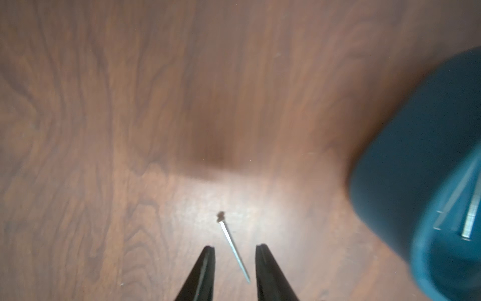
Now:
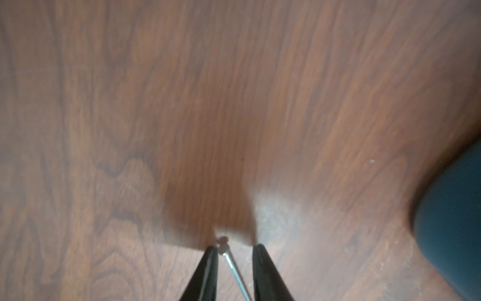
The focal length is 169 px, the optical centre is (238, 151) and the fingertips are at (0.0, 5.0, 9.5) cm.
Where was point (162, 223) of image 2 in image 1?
[171, 206]
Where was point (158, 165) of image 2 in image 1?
[168, 166]
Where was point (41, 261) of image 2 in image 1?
[91, 239]
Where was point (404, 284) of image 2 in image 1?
[360, 248]
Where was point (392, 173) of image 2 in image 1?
[327, 161]
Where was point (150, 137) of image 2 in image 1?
[162, 147]
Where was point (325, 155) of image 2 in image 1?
[277, 151]
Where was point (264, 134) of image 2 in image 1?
[234, 141]
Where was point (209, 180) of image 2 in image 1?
[201, 174]
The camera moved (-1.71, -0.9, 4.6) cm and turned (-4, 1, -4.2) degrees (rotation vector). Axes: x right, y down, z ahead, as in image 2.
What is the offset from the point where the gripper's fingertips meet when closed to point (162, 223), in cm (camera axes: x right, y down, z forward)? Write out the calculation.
In image 1: (171, 206)
Lens distortion: small
Corrected for the turn = (171, 206) rotated by (4, -1, 4.2) degrees = (165, 189)
Shift in y = 189 - 223 = -34 px
Pixels from centre = 189 - 151 = 38 px
Depth = (focal length · move down - pixels from centre · move ahead) / shift = (169 · (-0.9) - 38 · 4.6) / (-34) = (-152.1 - 174.8) / (-34) = -326.9 / (-34) = 9.6 cm
Right of the camera ≈ -4.3 cm
Down from the camera ≈ 3.9 cm
Offset = (right, down, depth) - fingertips = (-4.3, 3.9, 9.6) - (0.0, 5.0, 9.5) = (-4.3, -1.1, 0.1) cm
Is that point where the fingertips would close? maybe
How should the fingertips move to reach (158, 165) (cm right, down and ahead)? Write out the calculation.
In image 1: (168, 166)
Lens distortion: small, but non-square pixels can throw off triangulation
Estimated depth ≈ 8.2 cm
Right of the camera = (x - centre x) · depth / focal length = (158 - 238) · 8.2 / 169 = -3.9 cm
Down from the camera = (y - centre y) · depth / focal length = (165 - 151) · 8.2 / 169 = 0.7 cm
Offset = (right, down, depth) - fingertips = (-3.9, 0.7, 8.2) - (0.0, 5.0, 9.5) = (-3.9, -4.3, -1.3) cm
Is that point where the fingertips would close? no
